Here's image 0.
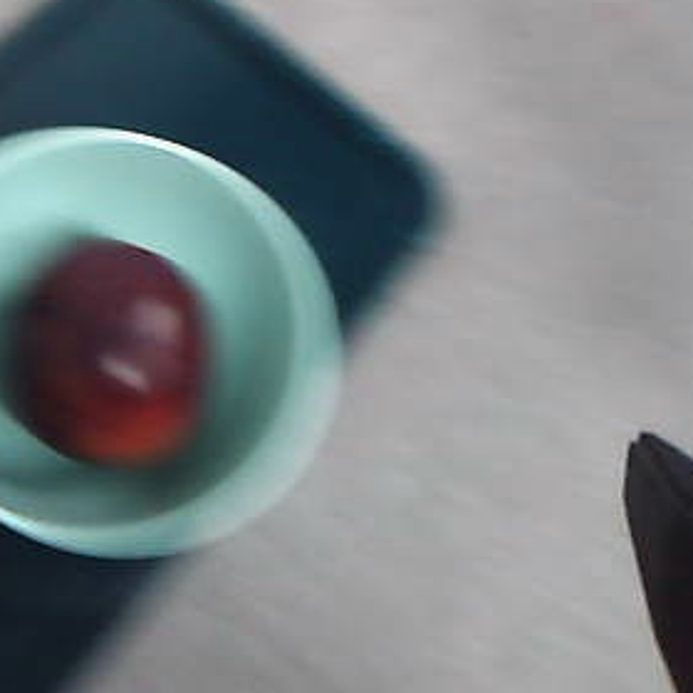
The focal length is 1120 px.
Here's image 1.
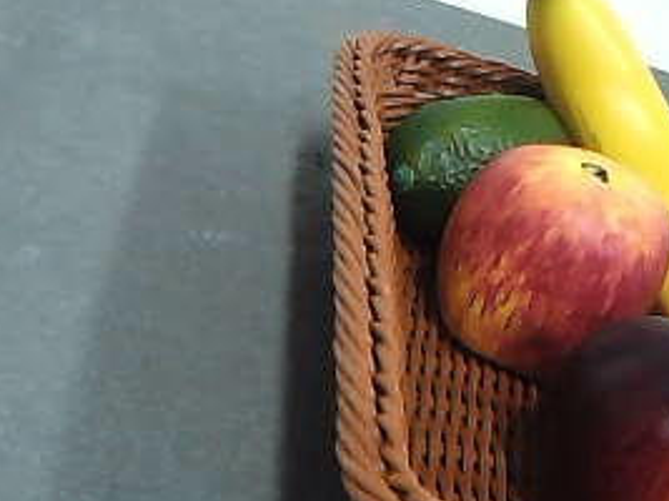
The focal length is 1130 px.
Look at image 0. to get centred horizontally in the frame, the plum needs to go right.
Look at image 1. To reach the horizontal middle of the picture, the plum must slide left.
